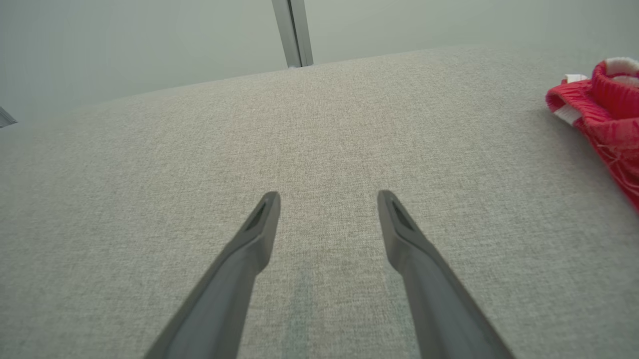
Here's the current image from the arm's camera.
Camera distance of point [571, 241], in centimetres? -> Roughly 12.7 cm from the viewpoint.
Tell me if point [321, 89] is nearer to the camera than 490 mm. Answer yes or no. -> yes
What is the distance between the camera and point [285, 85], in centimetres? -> Roughly 30.2 cm from the viewpoint.
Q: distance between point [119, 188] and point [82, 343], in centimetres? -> Straight line: 11.9 cm.
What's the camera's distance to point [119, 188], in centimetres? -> Approximately 20.2 cm.
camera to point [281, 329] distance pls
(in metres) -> I'd say 0.119 m.
